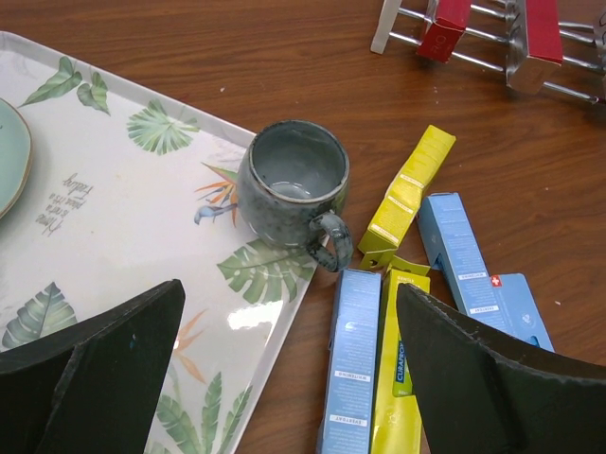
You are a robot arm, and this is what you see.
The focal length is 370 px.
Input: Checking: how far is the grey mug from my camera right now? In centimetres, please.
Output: 35.5 centimetres
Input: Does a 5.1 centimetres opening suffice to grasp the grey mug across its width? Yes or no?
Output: No
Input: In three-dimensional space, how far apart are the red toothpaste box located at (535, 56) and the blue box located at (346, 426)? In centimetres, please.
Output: 44.2 centimetres
